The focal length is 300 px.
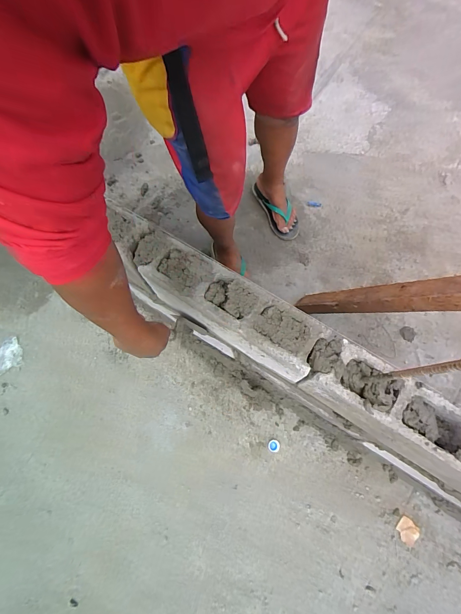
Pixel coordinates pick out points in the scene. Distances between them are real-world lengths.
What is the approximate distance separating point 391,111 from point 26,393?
180.0 centimetres

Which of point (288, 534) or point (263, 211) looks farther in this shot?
point (263, 211)

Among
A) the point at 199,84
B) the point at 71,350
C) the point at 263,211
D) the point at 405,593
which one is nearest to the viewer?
the point at 199,84

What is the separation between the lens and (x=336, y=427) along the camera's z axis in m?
0.881

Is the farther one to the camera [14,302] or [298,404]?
[14,302]

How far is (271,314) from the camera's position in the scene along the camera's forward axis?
56.1 centimetres

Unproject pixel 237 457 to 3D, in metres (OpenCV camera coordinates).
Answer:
(0.021, 0.453, 0.909)

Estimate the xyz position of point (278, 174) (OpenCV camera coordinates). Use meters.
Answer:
(0.160, -0.446, 1.015)

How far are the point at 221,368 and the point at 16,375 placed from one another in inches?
27.77

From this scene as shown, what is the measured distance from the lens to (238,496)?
87.7cm

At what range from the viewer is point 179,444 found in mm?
928

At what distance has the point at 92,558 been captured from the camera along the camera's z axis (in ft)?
2.788

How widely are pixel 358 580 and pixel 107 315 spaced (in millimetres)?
958

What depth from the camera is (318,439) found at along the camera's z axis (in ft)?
2.997

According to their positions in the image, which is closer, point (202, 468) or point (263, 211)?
point (202, 468)

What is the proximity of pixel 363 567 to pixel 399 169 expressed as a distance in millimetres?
1365

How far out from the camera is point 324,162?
1.262 metres

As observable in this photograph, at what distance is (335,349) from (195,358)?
57.5cm

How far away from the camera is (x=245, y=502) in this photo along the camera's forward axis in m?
0.870

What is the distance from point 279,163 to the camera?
964mm

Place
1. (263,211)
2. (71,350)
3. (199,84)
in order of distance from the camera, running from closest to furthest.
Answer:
(199,84)
(71,350)
(263,211)

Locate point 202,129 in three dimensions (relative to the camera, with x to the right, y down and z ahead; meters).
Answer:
(-0.046, -0.295, 0.501)

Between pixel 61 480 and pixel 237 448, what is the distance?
55.0 cm
